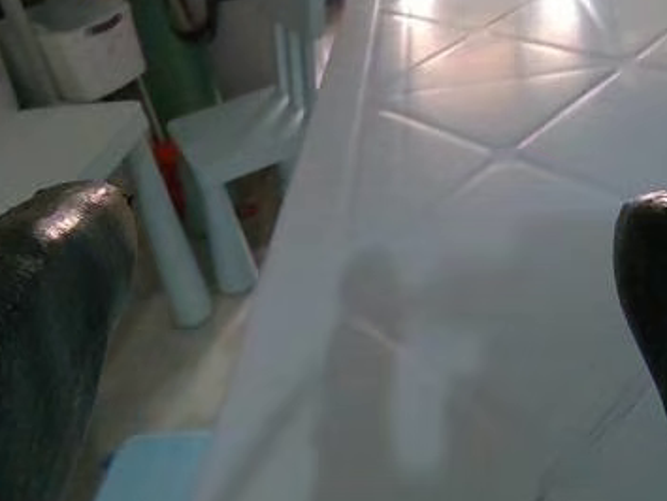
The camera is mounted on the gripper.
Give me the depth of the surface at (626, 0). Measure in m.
Roughly 0.449 m.
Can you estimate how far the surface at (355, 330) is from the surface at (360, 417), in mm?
My estimate is 36 mm.
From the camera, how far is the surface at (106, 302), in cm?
Somewhere near 9.5 cm.
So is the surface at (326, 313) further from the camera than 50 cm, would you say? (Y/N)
N
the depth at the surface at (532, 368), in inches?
It's about 8.3 in away.
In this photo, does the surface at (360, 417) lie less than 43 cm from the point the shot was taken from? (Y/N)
Y
